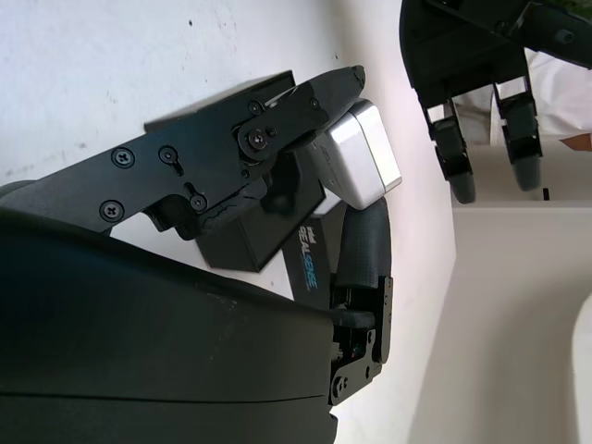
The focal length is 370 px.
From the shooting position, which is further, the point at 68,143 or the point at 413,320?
the point at 413,320

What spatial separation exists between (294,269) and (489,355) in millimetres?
601

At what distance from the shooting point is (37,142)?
13.3 cm

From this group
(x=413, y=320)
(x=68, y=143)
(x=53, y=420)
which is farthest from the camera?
(x=413, y=320)

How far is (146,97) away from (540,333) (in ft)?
2.66

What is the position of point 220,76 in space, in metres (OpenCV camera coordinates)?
(-0.049, -0.086, 0.213)

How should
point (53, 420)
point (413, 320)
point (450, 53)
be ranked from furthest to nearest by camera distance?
point (413, 320)
point (450, 53)
point (53, 420)

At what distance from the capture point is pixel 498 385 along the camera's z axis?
0.65 meters

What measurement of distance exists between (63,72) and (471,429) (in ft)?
2.35

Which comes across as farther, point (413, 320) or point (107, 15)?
point (413, 320)

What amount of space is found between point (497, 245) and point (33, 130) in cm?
100.2

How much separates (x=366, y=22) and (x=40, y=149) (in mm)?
373

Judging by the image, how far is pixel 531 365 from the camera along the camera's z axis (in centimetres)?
66.1

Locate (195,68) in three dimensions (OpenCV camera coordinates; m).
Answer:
(-0.059, -0.084, 0.197)

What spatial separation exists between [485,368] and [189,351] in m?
0.75

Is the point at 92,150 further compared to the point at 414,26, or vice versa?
the point at 414,26

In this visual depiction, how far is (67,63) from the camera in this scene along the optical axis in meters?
0.14

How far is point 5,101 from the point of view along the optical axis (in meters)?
0.12

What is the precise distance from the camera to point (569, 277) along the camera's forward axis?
826 millimetres

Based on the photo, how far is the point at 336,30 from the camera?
0.34m

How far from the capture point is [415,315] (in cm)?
61.7

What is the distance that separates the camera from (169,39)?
0.597ft

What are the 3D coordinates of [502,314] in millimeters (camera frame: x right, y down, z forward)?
(417, 192, 759)
